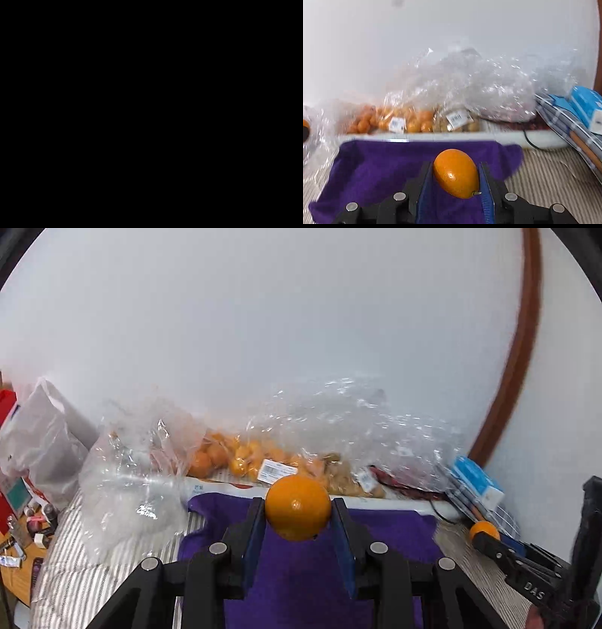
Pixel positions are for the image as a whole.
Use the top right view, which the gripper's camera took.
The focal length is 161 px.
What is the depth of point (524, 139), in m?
0.293
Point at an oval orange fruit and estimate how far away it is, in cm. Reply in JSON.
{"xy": [456, 173], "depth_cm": 10.8}
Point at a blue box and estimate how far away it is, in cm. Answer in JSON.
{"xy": [593, 109], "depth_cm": 24.0}
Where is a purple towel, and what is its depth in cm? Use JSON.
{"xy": [379, 170], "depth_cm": 29.8}
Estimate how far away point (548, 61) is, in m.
0.352
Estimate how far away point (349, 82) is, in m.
0.433
